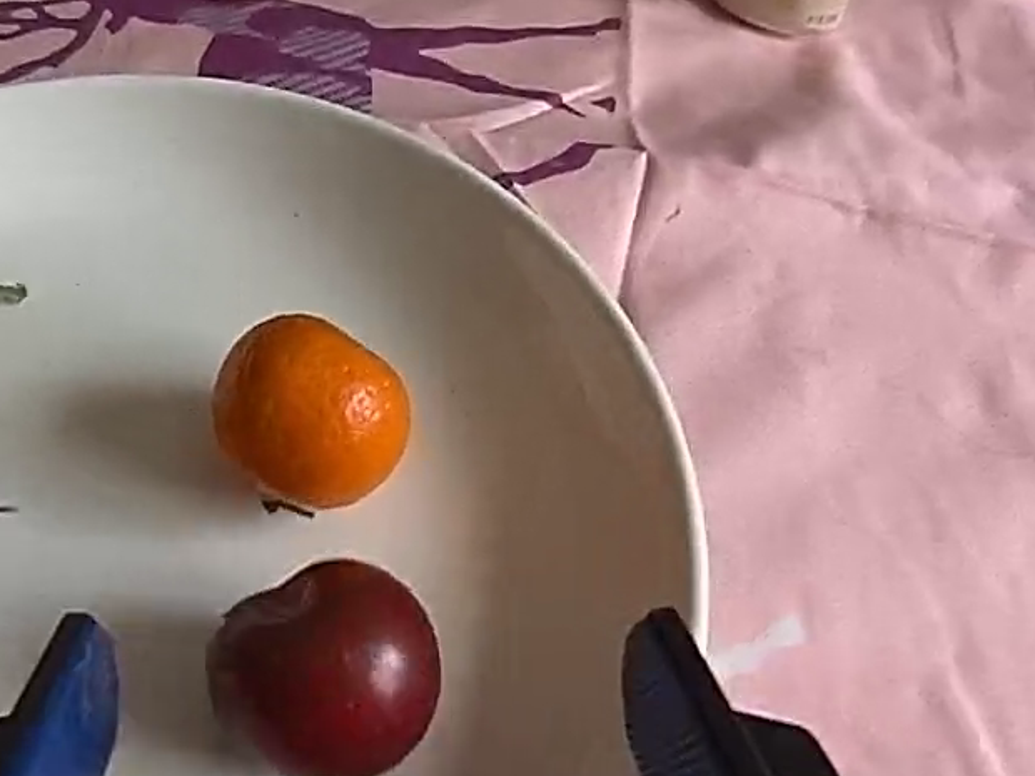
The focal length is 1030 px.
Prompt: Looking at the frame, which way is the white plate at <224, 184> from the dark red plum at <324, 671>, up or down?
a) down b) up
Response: b

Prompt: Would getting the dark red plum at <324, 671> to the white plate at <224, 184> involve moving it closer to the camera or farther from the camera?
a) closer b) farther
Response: b

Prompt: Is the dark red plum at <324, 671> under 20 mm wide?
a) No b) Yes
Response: a

